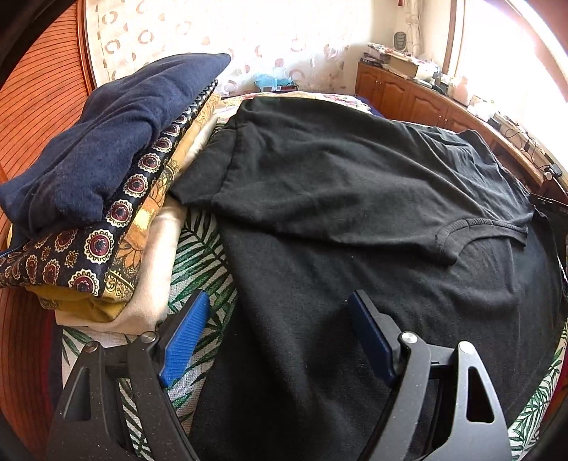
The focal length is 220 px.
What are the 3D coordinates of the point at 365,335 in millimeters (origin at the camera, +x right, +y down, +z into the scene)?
(38, 43, 85)

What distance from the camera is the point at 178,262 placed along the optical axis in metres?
0.13

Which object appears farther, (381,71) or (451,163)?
(381,71)

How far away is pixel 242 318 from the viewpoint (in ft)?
0.35

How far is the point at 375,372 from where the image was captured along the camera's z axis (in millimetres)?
68

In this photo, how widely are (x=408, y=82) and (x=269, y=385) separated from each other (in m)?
1.88

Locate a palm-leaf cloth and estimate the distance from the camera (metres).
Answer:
(199, 258), 0.131 metres

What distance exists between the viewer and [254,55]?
1.32 metres

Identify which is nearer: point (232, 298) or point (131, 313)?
point (131, 313)

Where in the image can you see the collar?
(472,231)

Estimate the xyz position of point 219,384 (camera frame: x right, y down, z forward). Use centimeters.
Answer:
(-2.8, 6.8, 8.3)

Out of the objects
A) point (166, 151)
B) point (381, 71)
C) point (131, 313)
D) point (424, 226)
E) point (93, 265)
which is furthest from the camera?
point (381, 71)

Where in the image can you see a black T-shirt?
(355, 220)

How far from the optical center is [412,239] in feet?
0.42

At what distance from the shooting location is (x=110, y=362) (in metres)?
0.05

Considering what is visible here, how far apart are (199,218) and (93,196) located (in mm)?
83

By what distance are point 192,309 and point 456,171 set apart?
0.30m

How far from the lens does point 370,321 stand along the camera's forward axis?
83mm

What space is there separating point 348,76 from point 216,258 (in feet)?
7.38

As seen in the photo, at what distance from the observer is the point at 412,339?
0.07 metres
